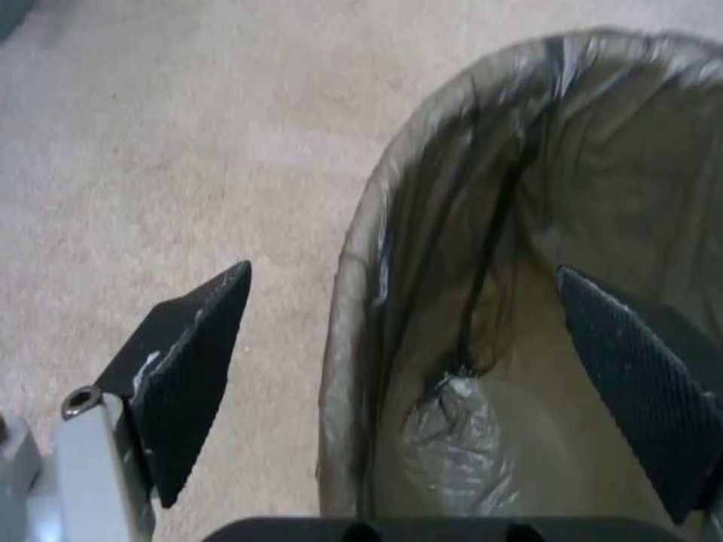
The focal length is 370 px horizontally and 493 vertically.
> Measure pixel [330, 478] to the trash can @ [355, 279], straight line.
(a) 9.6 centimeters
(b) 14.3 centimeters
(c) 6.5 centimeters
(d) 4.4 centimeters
d
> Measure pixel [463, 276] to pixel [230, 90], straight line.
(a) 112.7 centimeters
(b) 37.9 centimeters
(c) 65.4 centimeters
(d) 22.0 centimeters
b
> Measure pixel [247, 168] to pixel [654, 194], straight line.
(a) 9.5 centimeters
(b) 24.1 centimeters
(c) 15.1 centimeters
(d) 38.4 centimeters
d
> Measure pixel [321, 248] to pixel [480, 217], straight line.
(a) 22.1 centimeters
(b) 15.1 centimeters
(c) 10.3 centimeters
a
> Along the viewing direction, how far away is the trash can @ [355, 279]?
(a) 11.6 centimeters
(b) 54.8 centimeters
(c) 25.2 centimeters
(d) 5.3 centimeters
a
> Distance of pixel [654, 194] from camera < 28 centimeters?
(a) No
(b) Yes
b
